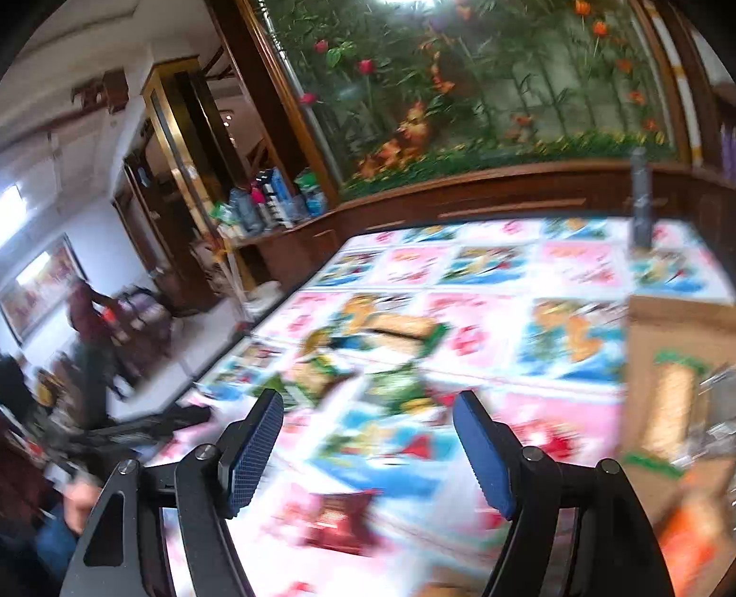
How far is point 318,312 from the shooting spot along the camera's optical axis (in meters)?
0.49

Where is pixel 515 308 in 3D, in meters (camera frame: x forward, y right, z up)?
(0.312, 0.174, -0.009)

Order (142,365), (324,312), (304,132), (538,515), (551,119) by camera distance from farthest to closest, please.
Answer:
(142,365), (304,132), (551,119), (324,312), (538,515)

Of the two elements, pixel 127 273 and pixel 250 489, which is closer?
pixel 250 489

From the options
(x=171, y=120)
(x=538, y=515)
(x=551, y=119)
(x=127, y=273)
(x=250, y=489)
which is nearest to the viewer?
(x=538, y=515)

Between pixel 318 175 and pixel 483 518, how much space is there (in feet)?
5.20

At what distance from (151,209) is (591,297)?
13.329 ft

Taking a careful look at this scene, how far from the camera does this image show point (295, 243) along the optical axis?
1.60 m

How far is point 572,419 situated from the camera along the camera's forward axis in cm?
17.2

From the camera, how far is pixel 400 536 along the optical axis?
15.2cm

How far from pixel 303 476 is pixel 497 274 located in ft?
1.16

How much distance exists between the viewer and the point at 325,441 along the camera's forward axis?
0.835 feet

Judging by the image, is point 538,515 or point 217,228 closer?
point 538,515

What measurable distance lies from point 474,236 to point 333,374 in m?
0.36

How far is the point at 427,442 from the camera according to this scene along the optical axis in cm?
21.5

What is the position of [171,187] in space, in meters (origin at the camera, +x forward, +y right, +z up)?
(2.892, -2.467, 1.449)

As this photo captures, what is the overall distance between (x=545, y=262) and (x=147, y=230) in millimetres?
4246

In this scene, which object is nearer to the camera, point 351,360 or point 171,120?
point 351,360

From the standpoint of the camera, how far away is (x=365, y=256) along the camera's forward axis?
62.5 cm

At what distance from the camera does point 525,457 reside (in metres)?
0.07

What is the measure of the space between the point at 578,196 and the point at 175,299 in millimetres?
4177

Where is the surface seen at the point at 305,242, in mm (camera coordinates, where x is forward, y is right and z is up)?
(1592, -347, 317)

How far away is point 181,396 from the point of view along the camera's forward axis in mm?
420
